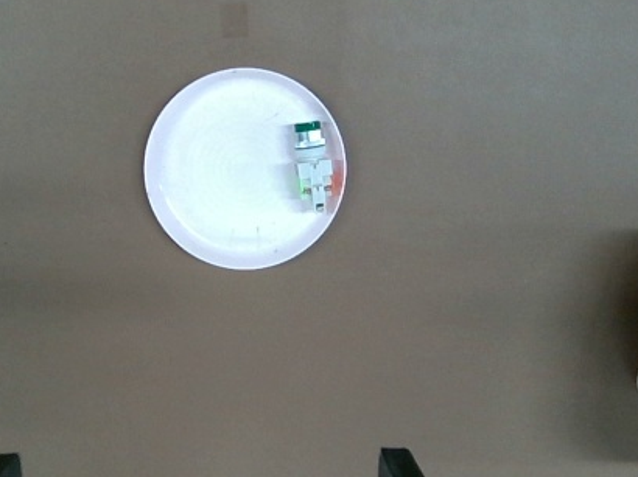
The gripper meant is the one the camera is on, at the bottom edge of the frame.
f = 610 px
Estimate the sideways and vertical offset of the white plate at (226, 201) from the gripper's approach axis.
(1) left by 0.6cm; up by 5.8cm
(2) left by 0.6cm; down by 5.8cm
1
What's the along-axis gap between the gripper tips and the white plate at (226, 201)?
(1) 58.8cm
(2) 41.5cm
2
